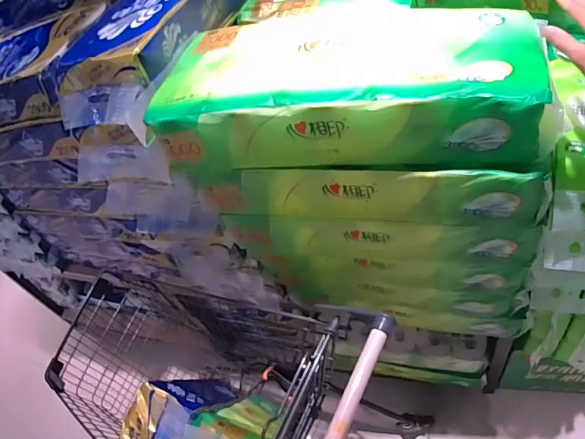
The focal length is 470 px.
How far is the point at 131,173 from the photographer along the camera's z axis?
794mm

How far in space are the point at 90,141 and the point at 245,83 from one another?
35.8 centimetres

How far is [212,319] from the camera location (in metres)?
1.628

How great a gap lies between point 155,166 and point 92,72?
19.1cm

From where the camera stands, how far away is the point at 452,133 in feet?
1.705

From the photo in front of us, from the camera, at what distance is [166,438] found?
64.5 centimetres

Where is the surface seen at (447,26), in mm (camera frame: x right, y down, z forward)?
(196, -268, 573)

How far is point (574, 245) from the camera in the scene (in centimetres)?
60.0

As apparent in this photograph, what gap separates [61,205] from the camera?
108.6cm

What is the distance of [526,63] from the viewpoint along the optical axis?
19.09 inches

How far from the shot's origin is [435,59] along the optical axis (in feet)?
1.728

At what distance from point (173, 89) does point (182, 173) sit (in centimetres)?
13.7

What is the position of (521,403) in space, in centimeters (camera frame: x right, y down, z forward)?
(74.3, 62.3, 133.8)

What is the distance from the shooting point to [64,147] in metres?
0.841

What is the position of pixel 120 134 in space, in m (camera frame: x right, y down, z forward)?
(-0.292, -0.140, 0.732)
